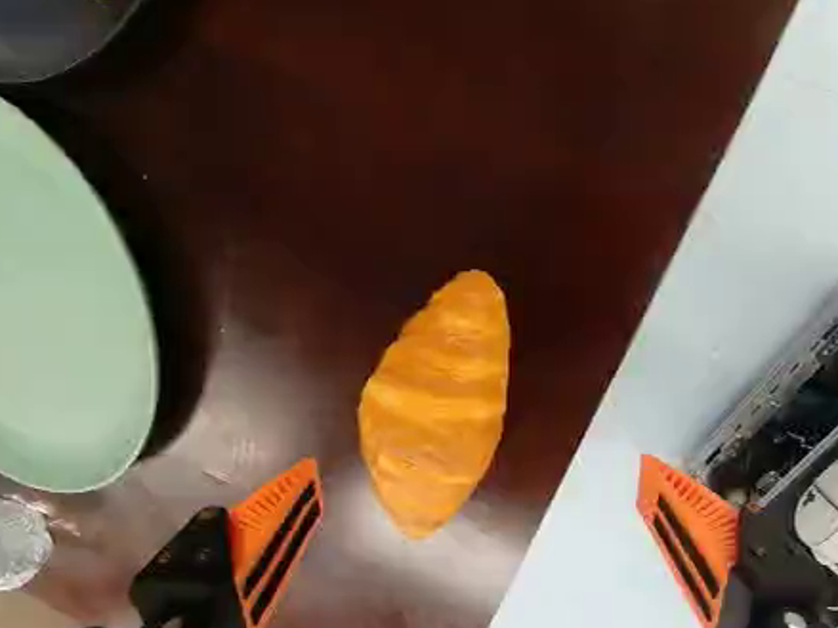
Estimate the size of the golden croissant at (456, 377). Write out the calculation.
Real size ≈ 11.3 cm
Edges: (380, 500), (504, 301)
Size in pixels = √((504 - 380)² + (500 - 301)²) = 234 px
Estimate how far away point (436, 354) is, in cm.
19.2
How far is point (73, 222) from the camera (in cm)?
24.6
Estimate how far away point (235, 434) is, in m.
0.28
